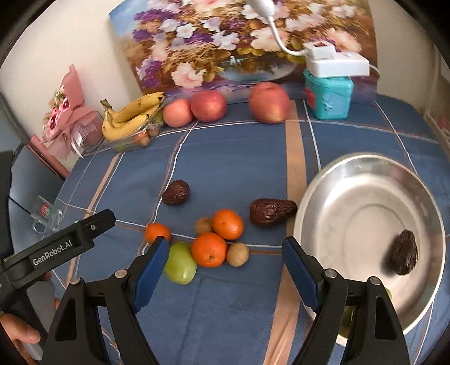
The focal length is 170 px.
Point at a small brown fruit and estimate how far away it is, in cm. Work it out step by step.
Position in the image: (238, 254)
Endpoints: (226, 254), (249, 254)
Apparent span = 249 - 226 = 23 px
Physical span ≈ 2.4 cm
Distance from the camera = focal length * physical span / apparent span = 170 * 2.4 / 23 = 17.7 cm
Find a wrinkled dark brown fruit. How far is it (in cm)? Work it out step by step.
Position in the image: (266, 212)
Endpoints: (273, 199), (273, 224)
Apparent span = 224 - 199 = 25 px
Physical span ≈ 2.8 cm
Distance from the camera = focal length * physical span / apparent span = 170 * 2.8 / 25 = 19.0 cm
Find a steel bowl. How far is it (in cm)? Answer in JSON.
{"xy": [353, 209], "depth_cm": 16.9}
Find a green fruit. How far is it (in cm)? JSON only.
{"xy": [180, 267], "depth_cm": 17.0}
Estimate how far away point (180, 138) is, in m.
0.336
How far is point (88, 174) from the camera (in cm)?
42.7
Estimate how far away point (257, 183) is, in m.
0.227
